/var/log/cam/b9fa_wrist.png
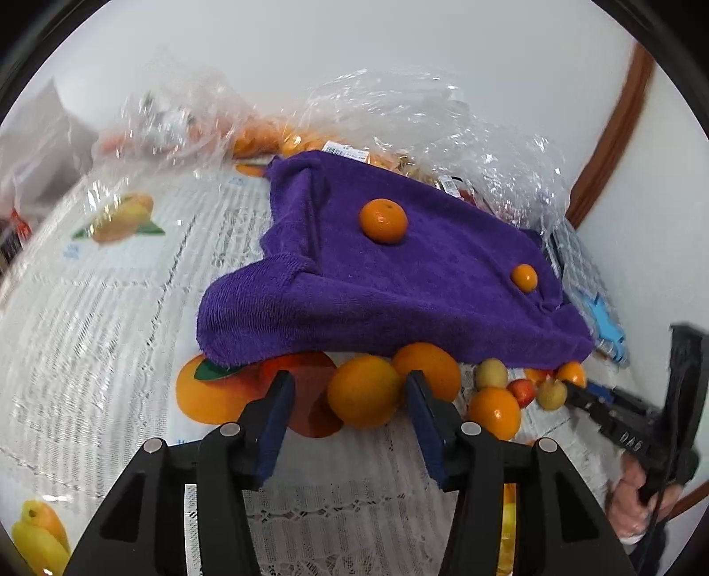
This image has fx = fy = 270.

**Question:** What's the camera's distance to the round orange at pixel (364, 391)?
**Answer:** Roughly 10.6 cm.

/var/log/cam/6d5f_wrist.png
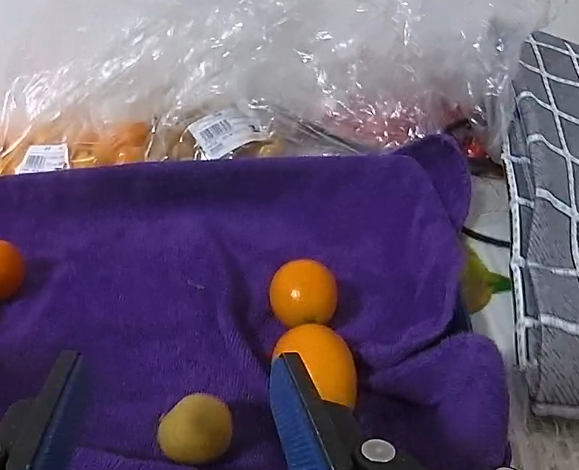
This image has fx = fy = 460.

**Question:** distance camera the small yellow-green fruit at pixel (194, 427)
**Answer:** Roughly 14.7 cm.

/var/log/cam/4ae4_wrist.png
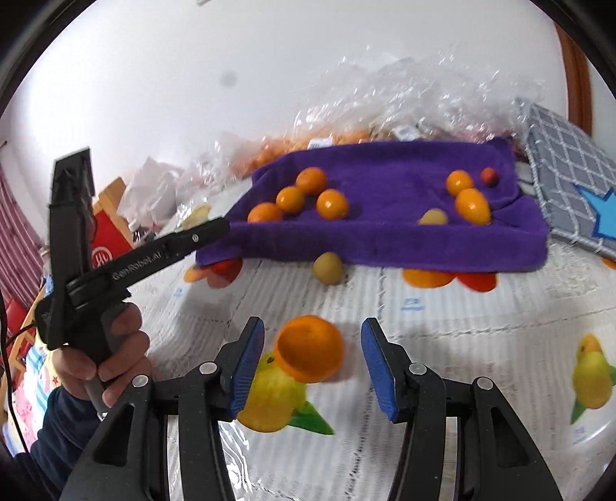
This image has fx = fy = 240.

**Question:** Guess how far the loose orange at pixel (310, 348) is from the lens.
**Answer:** Roughly 12.5 cm.

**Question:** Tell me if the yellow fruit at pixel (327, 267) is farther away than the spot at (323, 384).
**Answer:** Yes.

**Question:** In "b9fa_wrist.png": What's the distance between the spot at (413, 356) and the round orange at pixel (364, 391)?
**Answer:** Roughly 3.8 cm.

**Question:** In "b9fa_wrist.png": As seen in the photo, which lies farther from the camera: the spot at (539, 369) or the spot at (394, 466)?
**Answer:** The spot at (539, 369).

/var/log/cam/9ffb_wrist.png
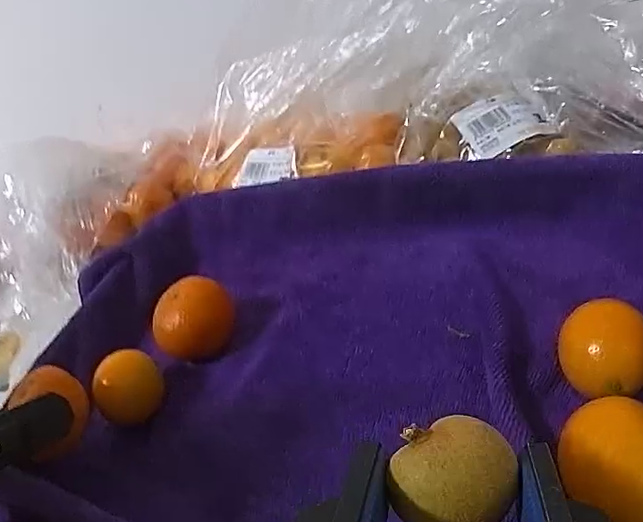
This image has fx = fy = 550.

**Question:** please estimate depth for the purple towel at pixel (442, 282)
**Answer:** Roughly 23.5 cm.

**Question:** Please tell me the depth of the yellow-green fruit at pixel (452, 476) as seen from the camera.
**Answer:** Roughly 9.9 cm.

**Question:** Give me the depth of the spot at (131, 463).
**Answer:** Roughly 21.9 cm.

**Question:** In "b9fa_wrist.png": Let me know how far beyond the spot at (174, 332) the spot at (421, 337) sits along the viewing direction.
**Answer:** Roughly 3.1 cm.

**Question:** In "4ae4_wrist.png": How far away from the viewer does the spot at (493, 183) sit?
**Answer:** Roughly 21.2 cm.

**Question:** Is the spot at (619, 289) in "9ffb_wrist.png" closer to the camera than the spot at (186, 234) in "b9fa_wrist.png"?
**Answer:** No.

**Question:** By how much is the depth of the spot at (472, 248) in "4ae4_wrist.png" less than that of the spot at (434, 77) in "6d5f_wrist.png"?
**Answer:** 13.9 cm.

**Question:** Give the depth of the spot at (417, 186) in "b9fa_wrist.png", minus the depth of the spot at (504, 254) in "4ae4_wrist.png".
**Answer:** 15.5 cm.

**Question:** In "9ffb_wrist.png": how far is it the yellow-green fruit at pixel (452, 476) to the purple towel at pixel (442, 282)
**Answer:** Roughly 14.3 cm.

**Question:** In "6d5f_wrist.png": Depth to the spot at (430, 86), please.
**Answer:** Roughly 29.3 cm.

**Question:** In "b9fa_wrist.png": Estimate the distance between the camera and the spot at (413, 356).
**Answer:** Roughly 13.3 cm.

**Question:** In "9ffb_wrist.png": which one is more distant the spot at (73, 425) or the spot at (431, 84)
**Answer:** The spot at (431, 84).

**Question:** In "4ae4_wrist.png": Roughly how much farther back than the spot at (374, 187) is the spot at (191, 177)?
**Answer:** Roughly 10.8 cm.

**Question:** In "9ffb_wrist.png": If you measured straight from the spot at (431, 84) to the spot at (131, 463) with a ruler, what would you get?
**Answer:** Roughly 27.3 cm.

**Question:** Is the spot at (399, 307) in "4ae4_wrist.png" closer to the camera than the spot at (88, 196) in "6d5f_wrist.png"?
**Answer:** Yes.

